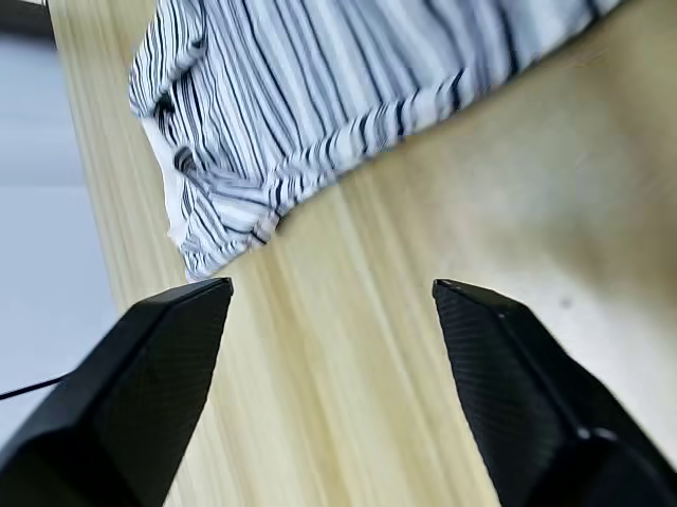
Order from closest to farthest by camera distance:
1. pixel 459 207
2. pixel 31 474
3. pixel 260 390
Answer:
1. pixel 31 474
2. pixel 459 207
3. pixel 260 390

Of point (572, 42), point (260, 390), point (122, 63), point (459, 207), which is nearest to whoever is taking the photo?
point (572, 42)

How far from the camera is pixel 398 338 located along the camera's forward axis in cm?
14.7

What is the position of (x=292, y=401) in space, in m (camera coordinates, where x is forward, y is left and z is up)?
(0.222, 0.033, -0.091)

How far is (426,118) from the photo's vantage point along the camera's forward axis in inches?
4.71

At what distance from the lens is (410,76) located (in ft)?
0.398

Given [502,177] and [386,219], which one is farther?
[386,219]

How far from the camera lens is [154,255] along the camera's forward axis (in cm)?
42.2

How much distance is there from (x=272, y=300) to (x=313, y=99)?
12.8cm

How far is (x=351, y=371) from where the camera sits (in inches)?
6.90

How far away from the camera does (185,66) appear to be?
0.260 metres

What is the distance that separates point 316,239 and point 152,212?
32.5cm

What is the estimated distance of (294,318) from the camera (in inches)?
8.19

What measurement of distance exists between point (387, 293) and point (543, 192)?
73 mm

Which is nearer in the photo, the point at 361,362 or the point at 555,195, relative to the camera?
the point at 555,195

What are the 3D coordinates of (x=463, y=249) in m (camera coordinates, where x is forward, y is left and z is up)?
(0.119, -0.046, 0.008)

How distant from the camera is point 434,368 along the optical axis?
13.4 centimetres

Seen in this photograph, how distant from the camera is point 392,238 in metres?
0.142

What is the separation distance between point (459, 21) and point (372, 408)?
167mm

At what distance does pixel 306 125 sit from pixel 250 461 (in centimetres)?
27.8

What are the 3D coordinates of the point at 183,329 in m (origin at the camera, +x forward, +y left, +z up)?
(0.070, 0.034, -0.013)

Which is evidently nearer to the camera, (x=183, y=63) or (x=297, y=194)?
(x=297, y=194)
